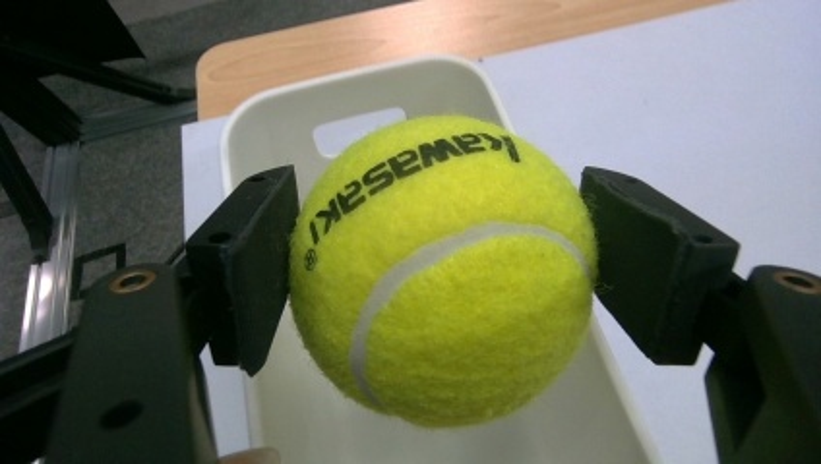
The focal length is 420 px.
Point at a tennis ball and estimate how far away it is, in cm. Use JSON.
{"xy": [442, 242], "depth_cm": 6.0}
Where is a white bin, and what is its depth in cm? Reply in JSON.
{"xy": [603, 430], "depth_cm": 11.6}
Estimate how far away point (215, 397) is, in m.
0.201
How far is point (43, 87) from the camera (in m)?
1.068
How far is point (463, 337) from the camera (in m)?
0.061
